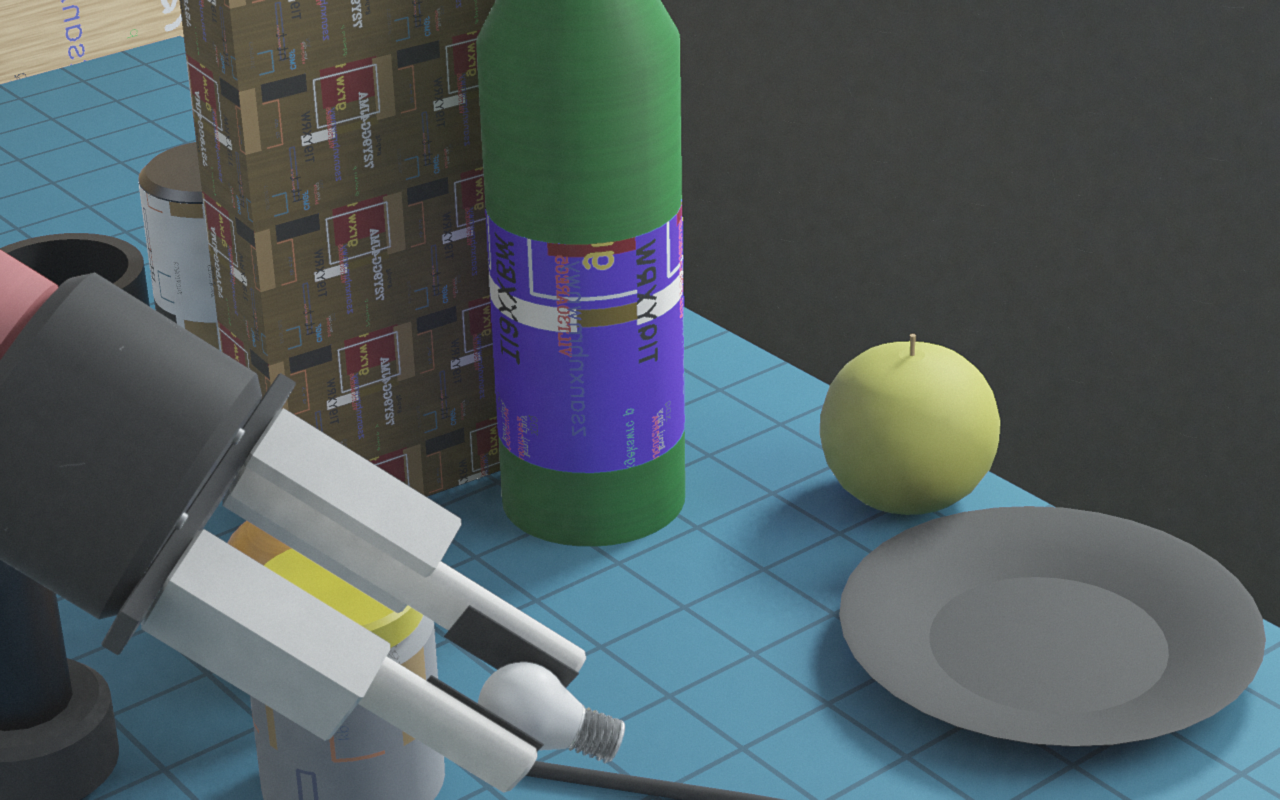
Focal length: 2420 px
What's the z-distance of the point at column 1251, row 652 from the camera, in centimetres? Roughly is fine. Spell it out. One hundred one centimetres
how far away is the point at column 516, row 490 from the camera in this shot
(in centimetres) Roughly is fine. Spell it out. One hundred thirteen centimetres
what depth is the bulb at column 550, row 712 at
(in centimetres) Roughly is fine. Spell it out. Seventy centimetres
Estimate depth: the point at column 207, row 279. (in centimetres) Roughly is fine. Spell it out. One hundred twenty-three centimetres
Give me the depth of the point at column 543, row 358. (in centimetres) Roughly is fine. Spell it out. One hundred eight centimetres
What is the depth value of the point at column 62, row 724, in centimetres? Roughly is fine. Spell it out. Ninety-five centimetres
